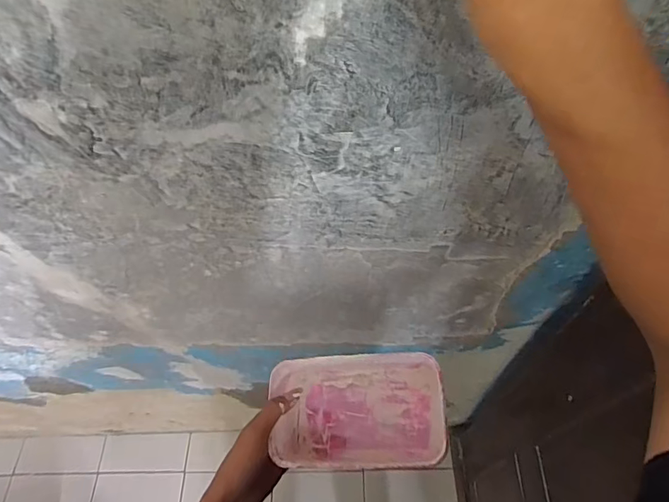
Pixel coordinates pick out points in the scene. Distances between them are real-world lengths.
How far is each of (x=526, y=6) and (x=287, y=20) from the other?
0.682 feet

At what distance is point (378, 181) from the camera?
496 mm

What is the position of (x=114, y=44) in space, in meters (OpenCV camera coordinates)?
(-0.173, -0.162, 0.356)

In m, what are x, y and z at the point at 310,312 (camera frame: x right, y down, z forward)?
(-0.042, 0.107, 0.786)

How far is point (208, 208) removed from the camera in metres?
0.530

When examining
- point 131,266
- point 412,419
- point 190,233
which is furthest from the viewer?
point 131,266

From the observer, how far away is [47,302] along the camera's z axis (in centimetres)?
73.3

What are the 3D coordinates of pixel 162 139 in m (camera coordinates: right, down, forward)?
(-0.166, -0.107, 0.436)

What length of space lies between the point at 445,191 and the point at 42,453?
181.5cm

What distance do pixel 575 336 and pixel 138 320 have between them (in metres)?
0.715

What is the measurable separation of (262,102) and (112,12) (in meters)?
0.129

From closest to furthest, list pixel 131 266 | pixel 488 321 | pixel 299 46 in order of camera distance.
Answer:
pixel 299 46
pixel 131 266
pixel 488 321

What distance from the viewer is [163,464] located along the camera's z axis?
1.598m

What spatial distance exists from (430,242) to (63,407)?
1.328 meters

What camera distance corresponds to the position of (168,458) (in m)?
1.601

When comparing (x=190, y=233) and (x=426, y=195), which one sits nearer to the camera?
(x=426, y=195)

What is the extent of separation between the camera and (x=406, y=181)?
498 millimetres

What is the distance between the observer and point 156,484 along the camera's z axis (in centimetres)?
157.2

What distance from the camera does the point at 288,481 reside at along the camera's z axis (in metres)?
1.471

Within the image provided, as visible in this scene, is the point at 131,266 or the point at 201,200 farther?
the point at 131,266

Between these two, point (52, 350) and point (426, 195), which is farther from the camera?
point (52, 350)

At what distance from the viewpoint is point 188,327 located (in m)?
0.813

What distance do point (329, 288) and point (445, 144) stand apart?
1.073ft
